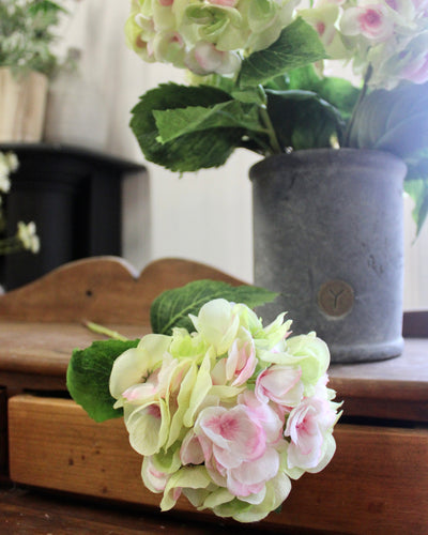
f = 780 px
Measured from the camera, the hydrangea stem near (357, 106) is 28.1 inches away.
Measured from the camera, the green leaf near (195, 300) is 25.6 inches away.
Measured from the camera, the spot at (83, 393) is 23.1 inches away.
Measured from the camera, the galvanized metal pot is 27.9 inches away.
